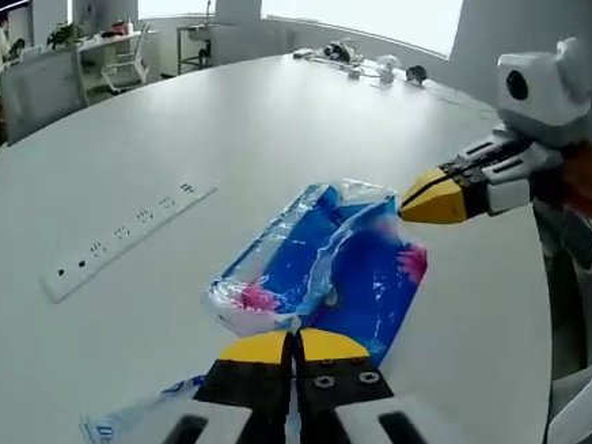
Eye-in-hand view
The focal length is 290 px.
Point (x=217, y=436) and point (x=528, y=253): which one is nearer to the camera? point (x=217, y=436)
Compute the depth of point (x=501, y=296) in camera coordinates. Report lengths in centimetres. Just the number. 32.3
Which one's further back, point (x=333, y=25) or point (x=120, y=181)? point (x=333, y=25)
